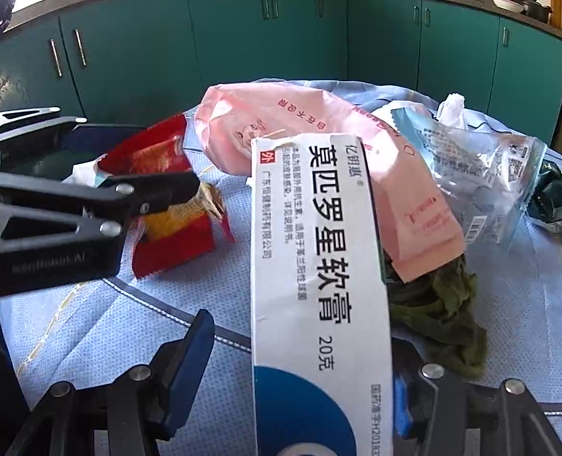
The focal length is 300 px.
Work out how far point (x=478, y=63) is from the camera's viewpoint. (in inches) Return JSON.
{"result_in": 43.1}

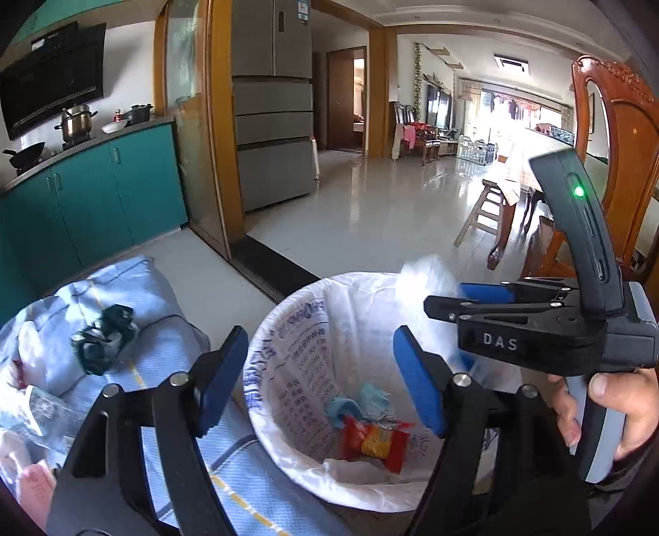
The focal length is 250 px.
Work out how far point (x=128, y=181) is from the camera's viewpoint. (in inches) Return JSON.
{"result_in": 45.3}

